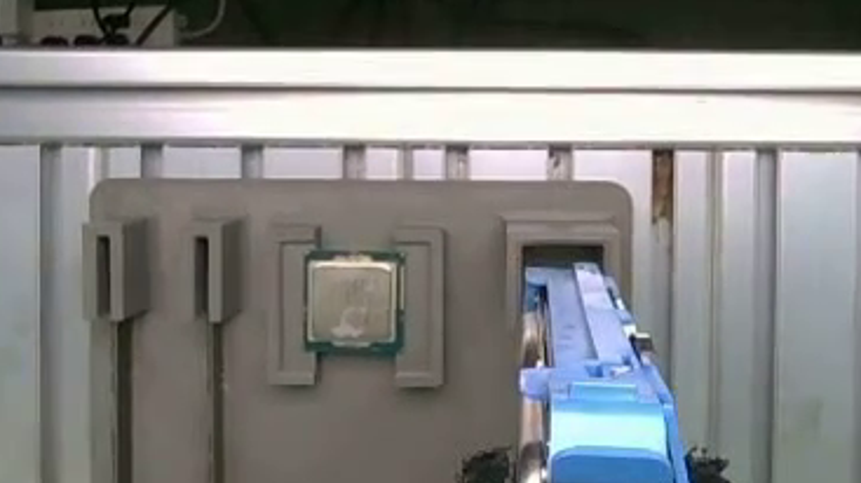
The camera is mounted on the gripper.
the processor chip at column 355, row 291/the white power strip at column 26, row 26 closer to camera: The processor chip
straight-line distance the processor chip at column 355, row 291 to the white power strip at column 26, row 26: 1037 mm
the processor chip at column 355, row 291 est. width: 36 mm
